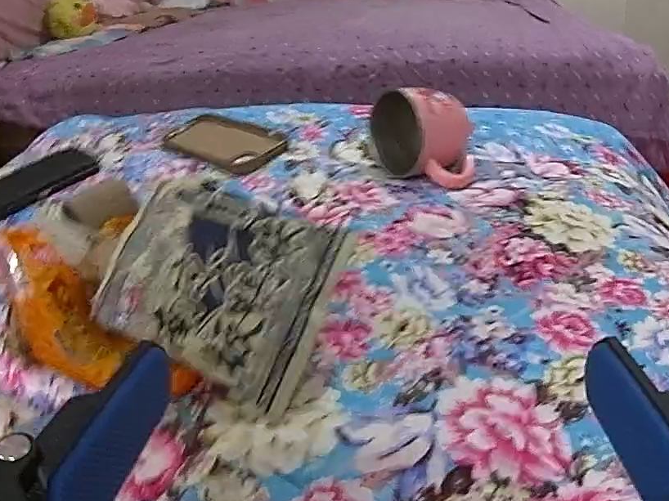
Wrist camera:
Query: What's the actual width across the pink mug at (421, 131)? (in meters)
Result: 0.089 metres
Query: What distance is the pink mug at (421, 131) from the camera at? (in meters)
Result: 0.402 metres
